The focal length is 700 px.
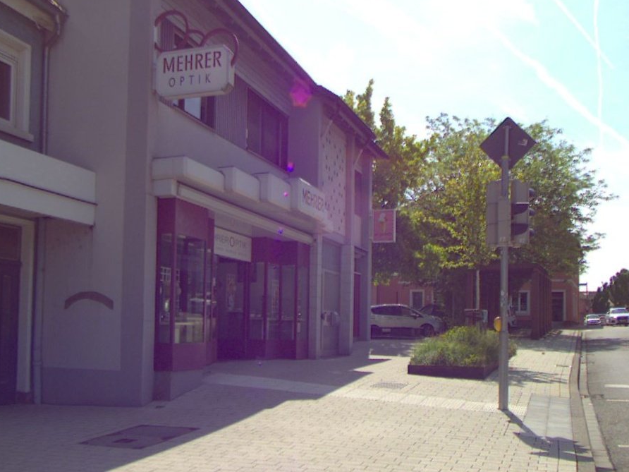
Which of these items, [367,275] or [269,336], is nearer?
[269,336]

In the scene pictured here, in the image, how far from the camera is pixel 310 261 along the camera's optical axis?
50.4ft

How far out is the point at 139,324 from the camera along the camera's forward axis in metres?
10.1

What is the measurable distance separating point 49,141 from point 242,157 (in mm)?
3861

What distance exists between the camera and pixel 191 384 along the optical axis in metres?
10.5

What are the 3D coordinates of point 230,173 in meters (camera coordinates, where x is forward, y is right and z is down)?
(11.29, -1.37, -0.95)

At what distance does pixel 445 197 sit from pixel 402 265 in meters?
5.39

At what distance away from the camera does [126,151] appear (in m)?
10.5

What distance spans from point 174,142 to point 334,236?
18.7 ft

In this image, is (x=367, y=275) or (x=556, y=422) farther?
(x=367, y=275)

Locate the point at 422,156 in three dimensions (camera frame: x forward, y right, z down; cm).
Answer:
(2659, 392, -280)

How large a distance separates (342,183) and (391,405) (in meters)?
8.26

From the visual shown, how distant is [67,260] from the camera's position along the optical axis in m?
10.7

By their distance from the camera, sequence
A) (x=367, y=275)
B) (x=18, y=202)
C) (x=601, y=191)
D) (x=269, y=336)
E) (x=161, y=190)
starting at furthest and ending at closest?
(x=601, y=191) > (x=367, y=275) > (x=269, y=336) > (x=161, y=190) > (x=18, y=202)

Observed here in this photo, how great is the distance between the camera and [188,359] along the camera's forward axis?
34.2 feet

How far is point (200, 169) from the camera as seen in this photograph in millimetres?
10454

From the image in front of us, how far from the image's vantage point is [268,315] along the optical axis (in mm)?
15161

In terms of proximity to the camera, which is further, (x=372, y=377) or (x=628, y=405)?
(x=372, y=377)

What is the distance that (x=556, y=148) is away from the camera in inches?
1373

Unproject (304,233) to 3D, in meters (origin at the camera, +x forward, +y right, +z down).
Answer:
(14.82, -0.23, -0.05)

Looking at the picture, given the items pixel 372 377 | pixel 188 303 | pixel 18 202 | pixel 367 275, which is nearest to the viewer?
pixel 18 202

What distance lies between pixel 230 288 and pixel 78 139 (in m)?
5.27

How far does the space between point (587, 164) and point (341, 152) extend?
1854 centimetres
